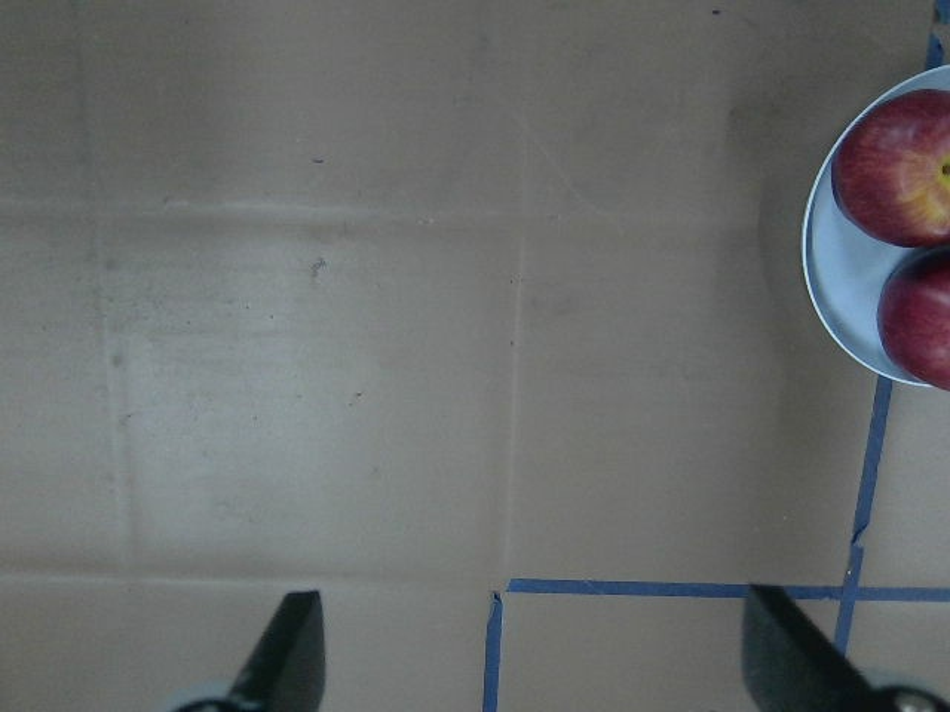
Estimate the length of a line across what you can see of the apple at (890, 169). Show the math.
Physical span ~ 7.2 cm
Edge pixels: (890, 100), (890, 242)
Apparent span = 242 - 100 = 142 px
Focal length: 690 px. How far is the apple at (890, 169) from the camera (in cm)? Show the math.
Depth = focal length * physical span / apparent span = 690 * 7.2 / 142 = 35.0 cm
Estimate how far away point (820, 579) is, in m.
0.458
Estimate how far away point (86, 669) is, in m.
0.470
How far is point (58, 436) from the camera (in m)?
0.436
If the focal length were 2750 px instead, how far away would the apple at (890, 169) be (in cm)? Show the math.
Depth = focal length * physical span / apparent span = 2750 * 7.2 / 142 = 139.4 cm
